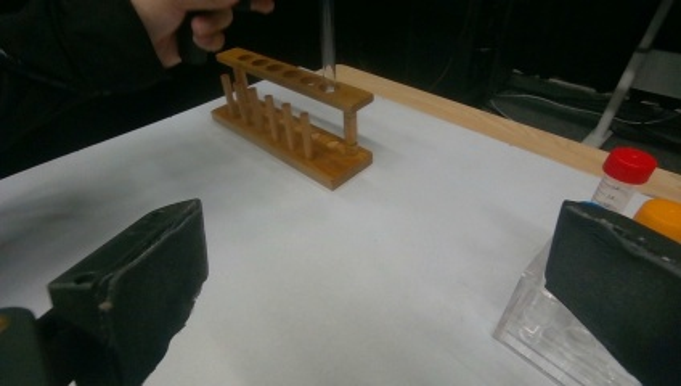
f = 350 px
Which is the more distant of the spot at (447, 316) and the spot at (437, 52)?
The spot at (437, 52)
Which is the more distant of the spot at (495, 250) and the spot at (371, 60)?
The spot at (371, 60)
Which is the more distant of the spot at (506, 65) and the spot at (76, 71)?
The spot at (506, 65)
